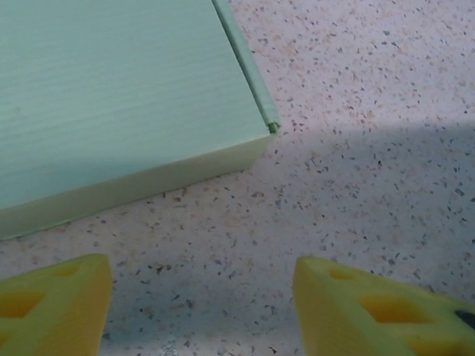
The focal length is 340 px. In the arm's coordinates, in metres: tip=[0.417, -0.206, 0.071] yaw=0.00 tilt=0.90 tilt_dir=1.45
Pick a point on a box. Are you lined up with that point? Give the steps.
Box: pixel (87, 89)
Where the gripper would land if lowered straight down: (183, 282)
Gap right in the picture ~ -0.042 m
Gap up in the picture ~ 0.066 m
Picture right, in the arm's axes = (cos(yaw), sin(yaw)) = (cos(0.00), sin(0.00)) = (1.000, 0.000)
Picture up, in the arm's axes = (-sin(yaw), cos(yaw)) = (0.000, 1.000)
Move = gap right * picture right + gap up * picture up = -0.042 * (1.000, 0.000) + 0.066 * (0.000, 1.000) = (-0.042, 0.066) m
Target = tip + move = (0.417, -0.206) + (-0.042, 0.066) = (0.375, -0.140) m
Distance to move = sqrt((-0.042)**2 + 0.066**2) = 0.078 m
Lined up (within 0.02 m)? 0.078 >= 0.02, so no
